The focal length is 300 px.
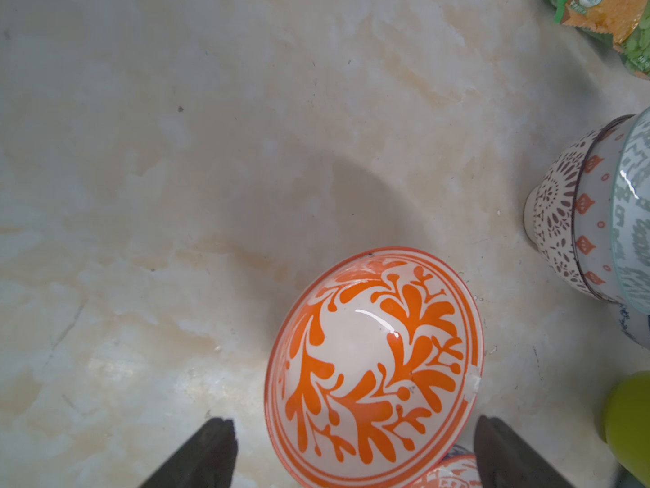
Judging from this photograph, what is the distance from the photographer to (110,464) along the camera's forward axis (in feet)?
0.515

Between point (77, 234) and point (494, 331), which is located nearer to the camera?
point (77, 234)

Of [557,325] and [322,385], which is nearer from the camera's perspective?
[322,385]

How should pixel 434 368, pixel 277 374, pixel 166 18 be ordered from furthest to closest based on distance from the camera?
pixel 434 368, pixel 166 18, pixel 277 374

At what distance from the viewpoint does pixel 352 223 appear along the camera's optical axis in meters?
0.188

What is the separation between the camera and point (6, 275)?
0.456 ft

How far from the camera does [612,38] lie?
208mm

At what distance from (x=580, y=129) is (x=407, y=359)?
0.237m

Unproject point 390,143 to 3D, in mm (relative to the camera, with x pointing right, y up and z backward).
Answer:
(42, 60, -191)

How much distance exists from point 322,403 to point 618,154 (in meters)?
0.205

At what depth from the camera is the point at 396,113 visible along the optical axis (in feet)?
0.627

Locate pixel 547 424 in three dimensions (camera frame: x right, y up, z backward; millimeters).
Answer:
(205, -155, -263)

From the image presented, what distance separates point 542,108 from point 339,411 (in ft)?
0.842

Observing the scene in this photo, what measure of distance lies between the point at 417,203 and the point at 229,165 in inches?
4.72

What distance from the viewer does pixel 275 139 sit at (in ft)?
0.555

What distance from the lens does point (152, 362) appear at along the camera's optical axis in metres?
0.159

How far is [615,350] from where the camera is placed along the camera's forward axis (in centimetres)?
28.9

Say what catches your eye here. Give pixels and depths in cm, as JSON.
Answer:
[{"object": "bench", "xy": [90, 203], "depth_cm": 14.6}, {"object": "leaf-patterned orange bowl", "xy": [373, 370], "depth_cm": 18.3}]
